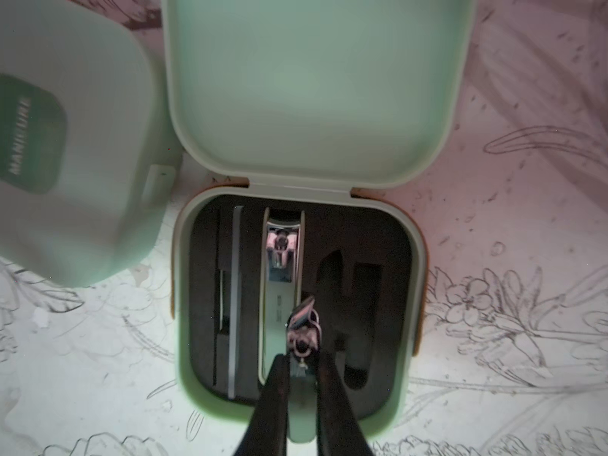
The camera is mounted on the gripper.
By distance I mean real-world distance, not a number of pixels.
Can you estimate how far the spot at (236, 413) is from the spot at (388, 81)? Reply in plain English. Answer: Going straight from the spot at (388, 81) to the spot at (236, 413) covers 15.4 centimetres.
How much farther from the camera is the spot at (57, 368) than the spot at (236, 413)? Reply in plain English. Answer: The depth gap between the spot at (236, 413) and the farther spot at (57, 368) is 3.0 centimetres.
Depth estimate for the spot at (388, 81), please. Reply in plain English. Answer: Along the camera's viewing axis, the spot at (388, 81) is 10.0 centimetres out.
